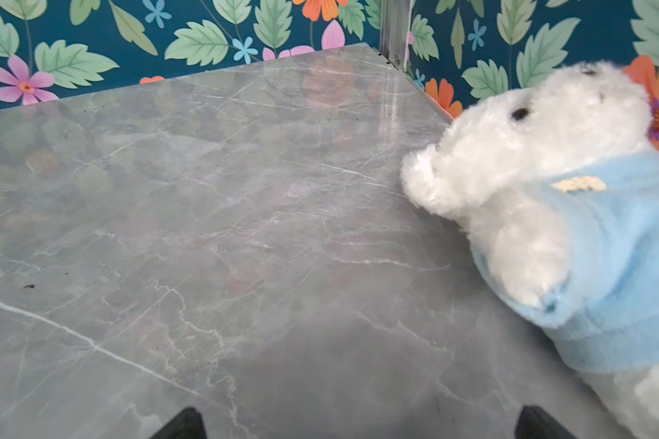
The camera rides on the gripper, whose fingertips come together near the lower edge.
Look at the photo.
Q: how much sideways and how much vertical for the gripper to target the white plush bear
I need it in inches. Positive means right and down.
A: (+4.3, -1.1)
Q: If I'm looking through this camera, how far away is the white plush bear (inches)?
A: 4.8
